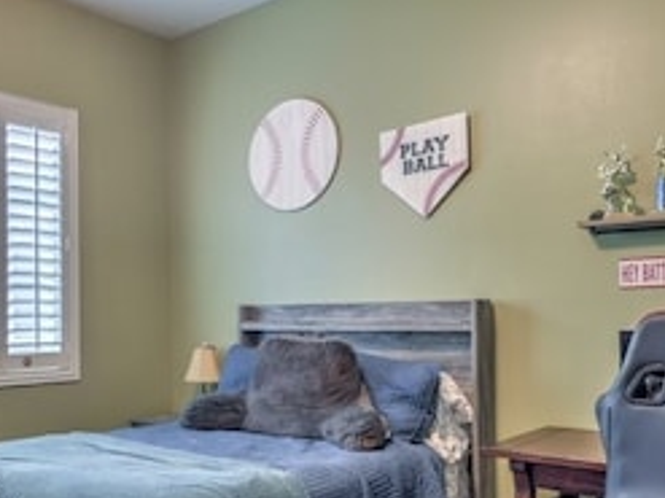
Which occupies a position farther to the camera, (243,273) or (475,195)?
(243,273)

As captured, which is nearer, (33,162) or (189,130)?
(33,162)

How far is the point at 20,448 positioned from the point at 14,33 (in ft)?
7.73

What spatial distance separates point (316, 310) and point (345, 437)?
1114mm

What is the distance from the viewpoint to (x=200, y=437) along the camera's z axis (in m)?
3.29

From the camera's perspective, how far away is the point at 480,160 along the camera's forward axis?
3.73 meters

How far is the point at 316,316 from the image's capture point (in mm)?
4079

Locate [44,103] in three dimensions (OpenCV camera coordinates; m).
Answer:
(-1.57, -0.78, 4.14)

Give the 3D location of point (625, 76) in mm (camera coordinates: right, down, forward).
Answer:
(1111, -645, 3428)

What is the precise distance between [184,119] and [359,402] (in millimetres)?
2293

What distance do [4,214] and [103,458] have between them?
182 centimetres

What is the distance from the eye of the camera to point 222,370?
168 inches

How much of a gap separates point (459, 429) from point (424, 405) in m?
0.20

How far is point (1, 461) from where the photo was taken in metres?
2.44

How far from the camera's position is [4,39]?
3.98 metres

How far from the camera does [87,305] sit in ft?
14.1

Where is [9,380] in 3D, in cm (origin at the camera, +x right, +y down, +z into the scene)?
(-169, 68, 378)

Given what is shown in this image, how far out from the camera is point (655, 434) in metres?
2.32

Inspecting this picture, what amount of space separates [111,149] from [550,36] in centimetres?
240

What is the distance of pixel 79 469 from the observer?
234cm
